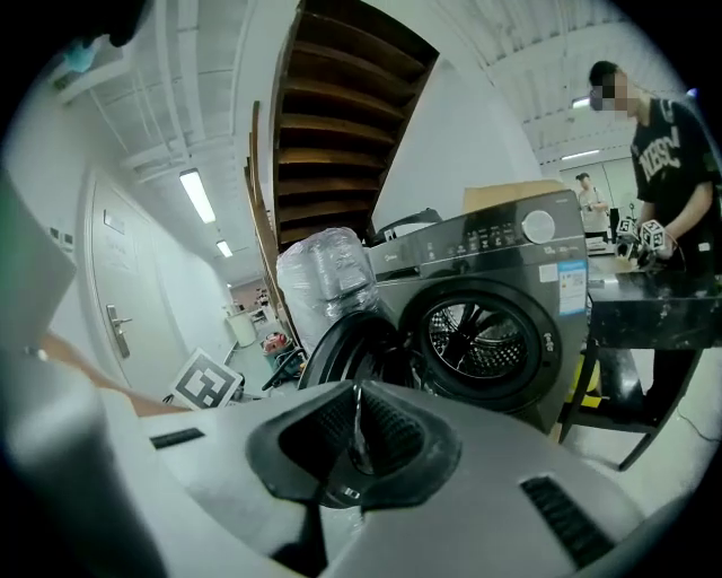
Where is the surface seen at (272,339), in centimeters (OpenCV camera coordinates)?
(-83.9, 42.2, 148.6)

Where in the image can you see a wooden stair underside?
[339, 124]

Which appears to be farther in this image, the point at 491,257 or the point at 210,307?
the point at 210,307

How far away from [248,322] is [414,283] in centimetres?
384.9

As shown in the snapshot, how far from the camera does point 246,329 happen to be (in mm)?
3170

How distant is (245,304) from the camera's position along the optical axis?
390.0 centimetres

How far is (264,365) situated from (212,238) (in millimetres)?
2970

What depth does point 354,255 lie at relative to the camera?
3.576ft

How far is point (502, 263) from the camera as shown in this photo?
0.30 m

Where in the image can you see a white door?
(113, 311)

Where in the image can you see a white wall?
(261, 70)

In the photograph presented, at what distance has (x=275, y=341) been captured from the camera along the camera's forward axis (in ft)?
4.81

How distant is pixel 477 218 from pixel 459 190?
1.31m

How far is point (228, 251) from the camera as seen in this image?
327.6 cm

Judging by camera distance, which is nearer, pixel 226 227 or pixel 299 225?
pixel 299 225

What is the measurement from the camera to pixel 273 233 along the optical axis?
5.312ft

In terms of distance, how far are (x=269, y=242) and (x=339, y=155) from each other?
1.09 m

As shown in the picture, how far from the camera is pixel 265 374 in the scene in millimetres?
1745

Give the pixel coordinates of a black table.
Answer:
(656, 311)

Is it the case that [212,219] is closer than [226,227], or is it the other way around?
[212,219]

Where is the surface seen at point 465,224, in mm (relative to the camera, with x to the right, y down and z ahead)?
(234, -158, 330)
